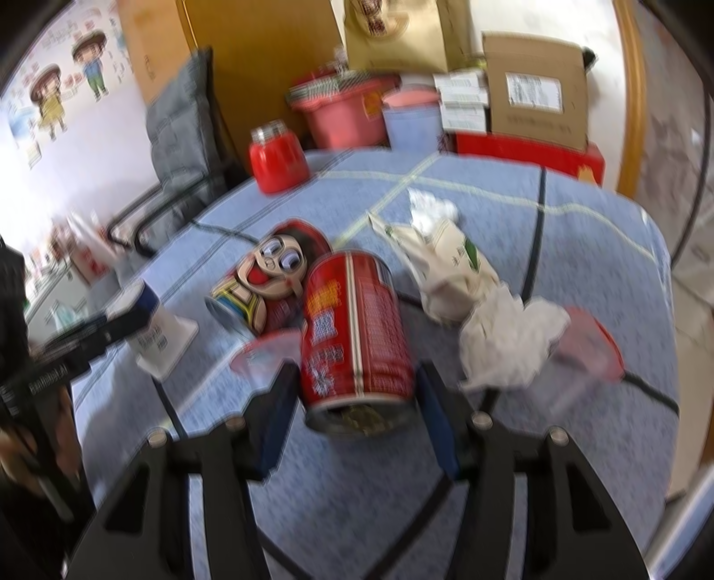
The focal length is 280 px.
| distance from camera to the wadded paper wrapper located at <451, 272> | 12.5 centimetres |
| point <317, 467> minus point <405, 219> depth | -12.5 centimetres |
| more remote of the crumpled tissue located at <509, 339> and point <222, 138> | point <222, 138> |
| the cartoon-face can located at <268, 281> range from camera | 15.7 centimetres |
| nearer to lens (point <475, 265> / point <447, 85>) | point <475, 265> |
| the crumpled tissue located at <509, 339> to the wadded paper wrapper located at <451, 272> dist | 4.2 centimetres |
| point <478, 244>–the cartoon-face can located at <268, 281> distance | 15.7 centimetres |
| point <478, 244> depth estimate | 19.8 centimetres |
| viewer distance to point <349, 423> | 10.3 centimetres |
